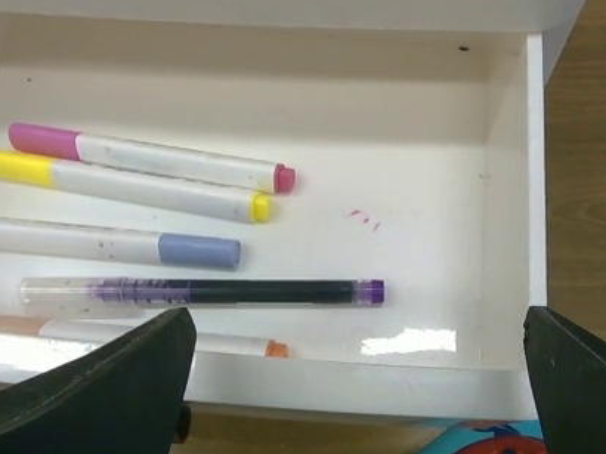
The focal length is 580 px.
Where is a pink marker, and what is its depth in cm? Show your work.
Position in the image: (144, 157)
Endpoints: (9, 136), (294, 181)
Size in pixels = √((294 − 9)² + (181 − 136)²) = 289 px
True size ≈ 12.3 cm
Depth = focal length × true size ÷ size in pixels = 580 × 12.3 ÷ 289 = 24.7 cm
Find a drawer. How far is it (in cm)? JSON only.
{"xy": [410, 132], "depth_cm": 26.0}
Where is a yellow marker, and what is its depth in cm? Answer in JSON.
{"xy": [160, 191], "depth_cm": 23.9}
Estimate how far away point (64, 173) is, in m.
0.240
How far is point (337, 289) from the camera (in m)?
0.227
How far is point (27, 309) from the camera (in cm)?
22.5
